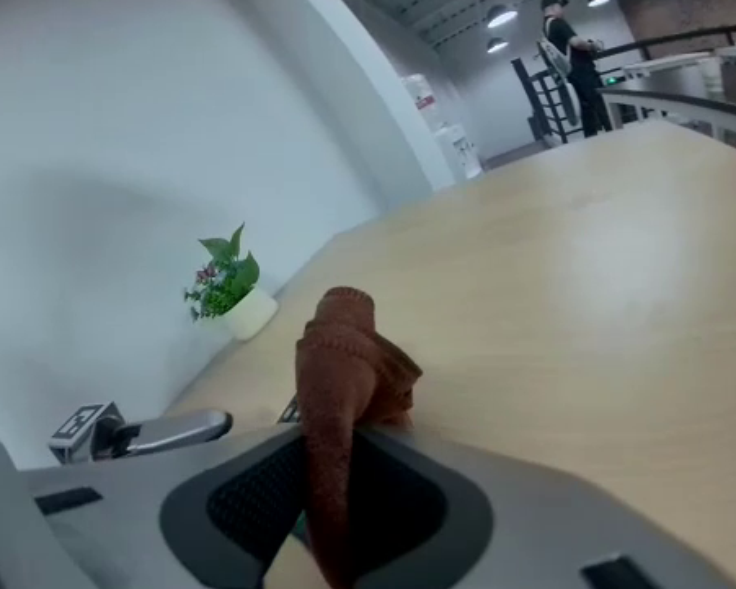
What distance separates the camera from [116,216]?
0.385 metres

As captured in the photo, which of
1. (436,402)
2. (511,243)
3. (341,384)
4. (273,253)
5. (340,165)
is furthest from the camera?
(340,165)

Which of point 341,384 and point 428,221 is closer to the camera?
point 341,384

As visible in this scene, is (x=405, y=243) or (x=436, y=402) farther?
(x=405, y=243)

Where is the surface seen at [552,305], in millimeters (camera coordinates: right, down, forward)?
(157, 9, 189)

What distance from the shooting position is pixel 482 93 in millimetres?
4047

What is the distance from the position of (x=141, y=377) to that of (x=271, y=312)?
0.342 m

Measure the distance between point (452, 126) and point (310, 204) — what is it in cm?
151.3

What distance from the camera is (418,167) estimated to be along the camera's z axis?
1136mm

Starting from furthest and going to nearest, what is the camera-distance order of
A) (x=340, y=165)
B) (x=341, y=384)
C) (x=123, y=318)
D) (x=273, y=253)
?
(x=340, y=165) → (x=273, y=253) → (x=123, y=318) → (x=341, y=384)

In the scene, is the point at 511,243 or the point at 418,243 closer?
the point at 511,243

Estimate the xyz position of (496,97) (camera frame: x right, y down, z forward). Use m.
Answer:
(2.712, -3.938, 3.992)

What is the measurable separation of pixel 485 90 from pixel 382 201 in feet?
16.663

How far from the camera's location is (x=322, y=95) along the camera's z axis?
1019mm

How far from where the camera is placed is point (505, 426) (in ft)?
0.450

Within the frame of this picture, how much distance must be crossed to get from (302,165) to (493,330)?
3.051ft

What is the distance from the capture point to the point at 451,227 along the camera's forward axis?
43.0 cm

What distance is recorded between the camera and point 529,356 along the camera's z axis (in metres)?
0.167

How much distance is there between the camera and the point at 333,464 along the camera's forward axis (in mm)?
82

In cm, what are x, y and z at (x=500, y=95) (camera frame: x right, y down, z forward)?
(276.9, -395.4, 394.7)

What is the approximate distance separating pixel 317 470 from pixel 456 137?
2.143 m

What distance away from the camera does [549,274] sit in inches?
8.55

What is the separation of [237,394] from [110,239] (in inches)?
18.73
